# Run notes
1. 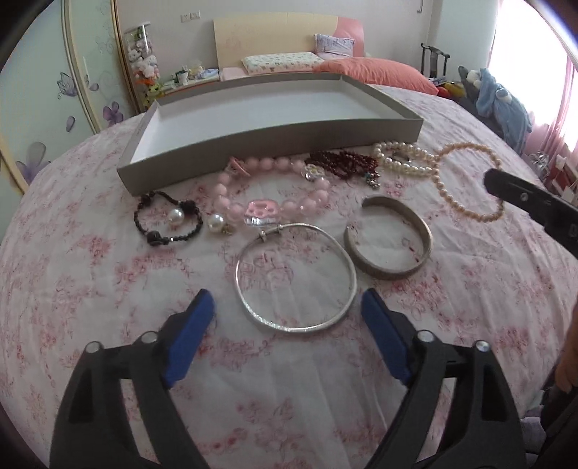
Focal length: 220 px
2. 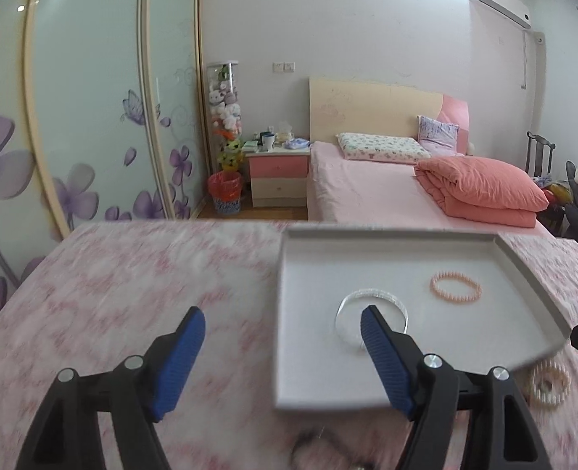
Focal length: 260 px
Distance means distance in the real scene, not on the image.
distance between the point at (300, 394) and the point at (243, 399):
4.3 centimeters
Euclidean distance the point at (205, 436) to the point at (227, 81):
205.3 centimeters
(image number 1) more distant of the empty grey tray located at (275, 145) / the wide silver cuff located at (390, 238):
the empty grey tray
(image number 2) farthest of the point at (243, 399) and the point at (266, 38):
the point at (266, 38)
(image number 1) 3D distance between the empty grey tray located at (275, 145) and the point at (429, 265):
15.7 centimeters
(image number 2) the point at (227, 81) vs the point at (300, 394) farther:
the point at (227, 81)
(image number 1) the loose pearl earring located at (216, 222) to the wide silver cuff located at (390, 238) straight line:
12.0 centimeters
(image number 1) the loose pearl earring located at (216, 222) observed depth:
14.2 centimeters
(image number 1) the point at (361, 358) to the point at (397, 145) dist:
21.7 centimeters
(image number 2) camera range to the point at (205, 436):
13.6 centimeters
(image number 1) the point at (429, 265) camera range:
13.2 centimeters
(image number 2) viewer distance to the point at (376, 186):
131.2 centimeters
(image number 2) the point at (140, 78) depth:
102.8 centimeters
